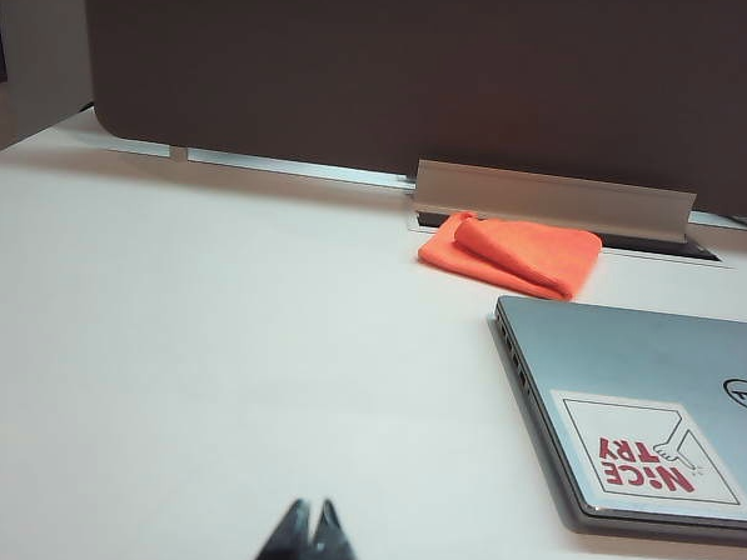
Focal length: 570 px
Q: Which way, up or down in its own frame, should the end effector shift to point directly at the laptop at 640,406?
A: down
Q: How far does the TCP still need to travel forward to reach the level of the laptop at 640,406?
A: 23.0 cm
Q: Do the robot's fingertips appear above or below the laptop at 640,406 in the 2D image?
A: below
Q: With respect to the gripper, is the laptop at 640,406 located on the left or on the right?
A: right
